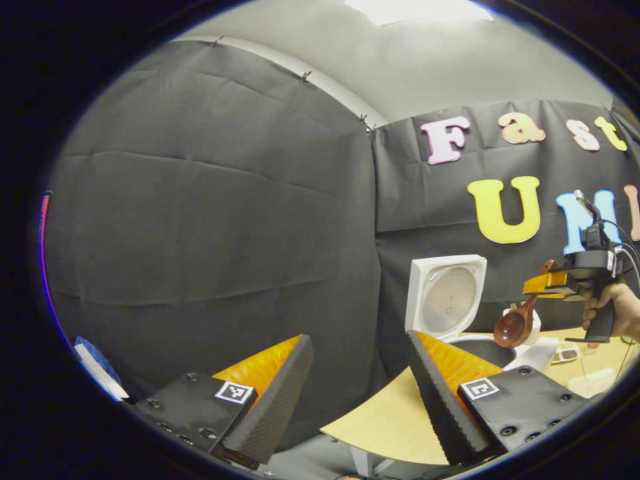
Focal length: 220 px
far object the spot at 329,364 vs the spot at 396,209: spot at 396,209
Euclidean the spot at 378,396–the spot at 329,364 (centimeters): 42.0
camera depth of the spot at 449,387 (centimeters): 6.0
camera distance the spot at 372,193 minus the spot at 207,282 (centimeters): 70.2
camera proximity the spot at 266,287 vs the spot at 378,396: spot at 378,396
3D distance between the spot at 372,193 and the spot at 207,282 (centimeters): 104.5
